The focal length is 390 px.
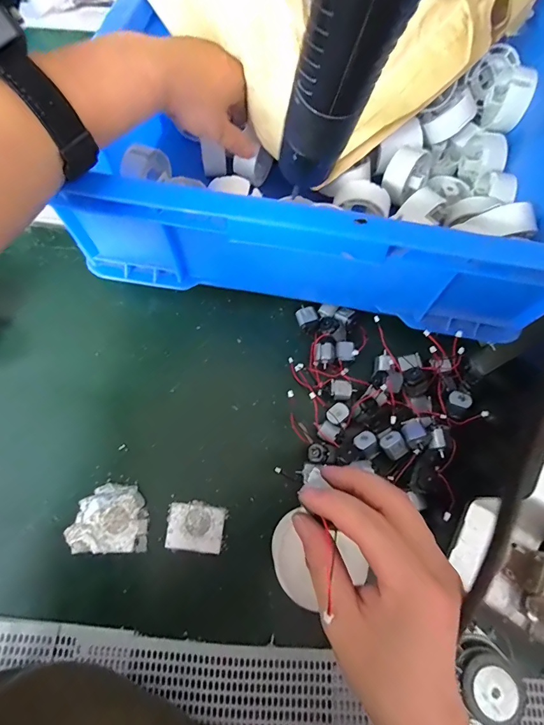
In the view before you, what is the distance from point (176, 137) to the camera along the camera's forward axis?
1.465 ft

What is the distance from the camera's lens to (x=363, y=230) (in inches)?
10.14

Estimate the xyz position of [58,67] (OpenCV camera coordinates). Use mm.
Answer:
(-123, -170, 225)

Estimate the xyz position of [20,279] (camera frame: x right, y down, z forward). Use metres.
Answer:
(-0.257, -0.084, 0.399)

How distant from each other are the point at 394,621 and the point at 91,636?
25.9 cm

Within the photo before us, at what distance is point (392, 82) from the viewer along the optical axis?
0.367 metres

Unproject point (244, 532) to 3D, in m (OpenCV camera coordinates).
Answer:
(-0.024, 0.144, 0.331)

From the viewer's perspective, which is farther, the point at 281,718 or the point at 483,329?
the point at 483,329

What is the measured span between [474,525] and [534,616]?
0.065m

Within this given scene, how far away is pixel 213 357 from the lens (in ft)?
1.252

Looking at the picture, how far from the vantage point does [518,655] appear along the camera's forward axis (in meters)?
0.315

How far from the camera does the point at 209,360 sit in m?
0.381

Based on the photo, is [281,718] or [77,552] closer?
[281,718]

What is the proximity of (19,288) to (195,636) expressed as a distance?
1.192ft

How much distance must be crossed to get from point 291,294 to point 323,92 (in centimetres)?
22.1

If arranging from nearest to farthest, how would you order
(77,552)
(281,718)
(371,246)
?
(371,246) → (281,718) → (77,552)

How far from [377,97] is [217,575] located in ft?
1.496

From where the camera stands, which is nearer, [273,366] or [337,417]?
[337,417]

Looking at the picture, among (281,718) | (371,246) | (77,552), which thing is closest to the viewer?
(371,246)

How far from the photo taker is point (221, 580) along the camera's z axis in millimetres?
320

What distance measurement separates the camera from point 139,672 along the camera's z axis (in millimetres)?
296

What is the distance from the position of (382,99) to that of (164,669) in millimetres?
526

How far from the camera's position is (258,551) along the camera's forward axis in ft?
1.072
